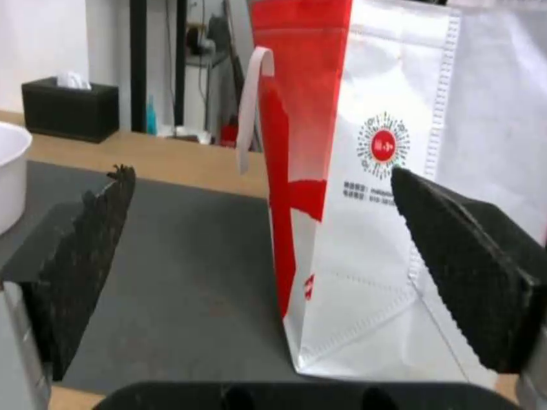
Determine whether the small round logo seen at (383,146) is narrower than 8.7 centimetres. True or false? True
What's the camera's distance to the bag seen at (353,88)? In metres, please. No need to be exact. About 0.28 metres
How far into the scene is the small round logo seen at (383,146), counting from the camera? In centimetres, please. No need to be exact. About 28 centimetres
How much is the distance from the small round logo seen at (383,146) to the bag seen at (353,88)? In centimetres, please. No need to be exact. About 5 centimetres
